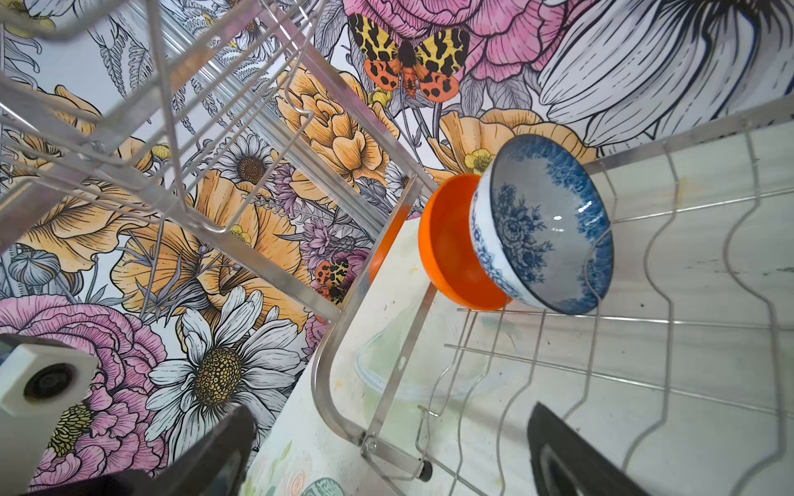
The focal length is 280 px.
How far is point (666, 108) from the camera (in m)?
0.256
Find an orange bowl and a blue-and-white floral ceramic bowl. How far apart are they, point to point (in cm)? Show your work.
Orange bowl: at (436, 226), depth ≈ 23.1 cm
Blue-and-white floral ceramic bowl: at (539, 221), depth ≈ 23.6 cm
Difference across the image ≈ 8.8 cm
Depth difference = 23.6 − 23.1 = 0.5 cm
Distance = √(difference across the image² + depth difference²) = √(8.8² + 0.5²) = 8.8 cm
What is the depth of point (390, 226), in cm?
26.1
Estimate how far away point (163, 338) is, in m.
0.505
